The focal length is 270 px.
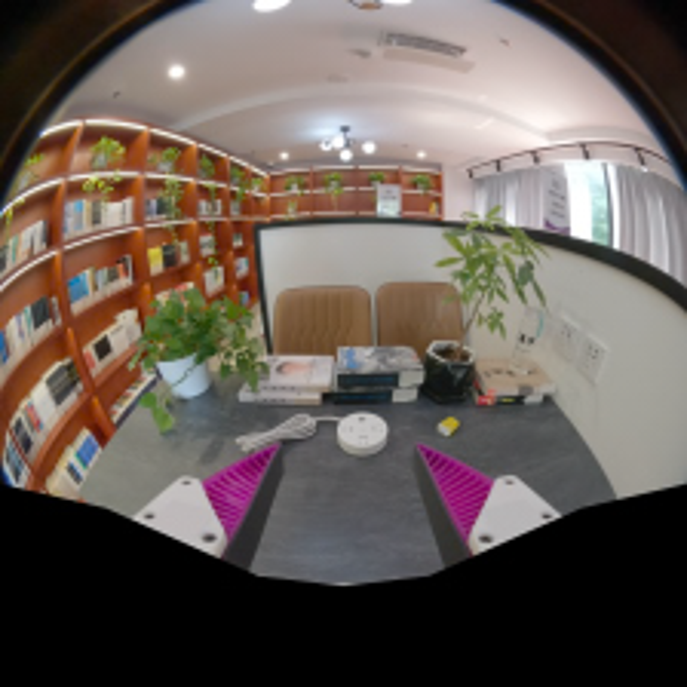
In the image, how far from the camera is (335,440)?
1.733ft

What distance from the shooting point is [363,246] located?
1551 millimetres

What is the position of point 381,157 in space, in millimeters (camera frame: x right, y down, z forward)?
(659, -3230, 3845)

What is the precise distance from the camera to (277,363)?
724 millimetres

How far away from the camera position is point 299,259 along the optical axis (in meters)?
1.589

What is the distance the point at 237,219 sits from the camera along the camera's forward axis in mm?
3201

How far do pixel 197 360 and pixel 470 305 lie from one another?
121.0 cm

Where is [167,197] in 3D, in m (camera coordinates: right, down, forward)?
(-1.563, -1.279, 1.703)

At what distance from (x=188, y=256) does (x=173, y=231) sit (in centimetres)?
32.5

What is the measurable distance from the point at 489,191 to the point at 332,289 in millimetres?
3795

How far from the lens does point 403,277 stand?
5.310 ft

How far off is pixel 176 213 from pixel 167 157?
1.906 ft

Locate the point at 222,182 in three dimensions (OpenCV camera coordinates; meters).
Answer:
(-1.477, -1.943, 2.574)

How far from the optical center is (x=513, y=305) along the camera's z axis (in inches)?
32.46

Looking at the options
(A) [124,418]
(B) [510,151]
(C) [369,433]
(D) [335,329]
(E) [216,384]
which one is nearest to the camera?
(C) [369,433]

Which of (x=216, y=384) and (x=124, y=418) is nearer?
(x=216, y=384)

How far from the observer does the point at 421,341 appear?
120.5cm

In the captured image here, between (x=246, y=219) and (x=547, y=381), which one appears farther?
(x=246, y=219)

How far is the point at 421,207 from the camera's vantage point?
4.326 metres

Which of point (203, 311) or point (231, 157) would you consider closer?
point (203, 311)

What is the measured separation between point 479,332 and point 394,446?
847 mm

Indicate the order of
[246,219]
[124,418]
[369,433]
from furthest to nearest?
[246,219] → [124,418] → [369,433]

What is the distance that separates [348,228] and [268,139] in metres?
2.252
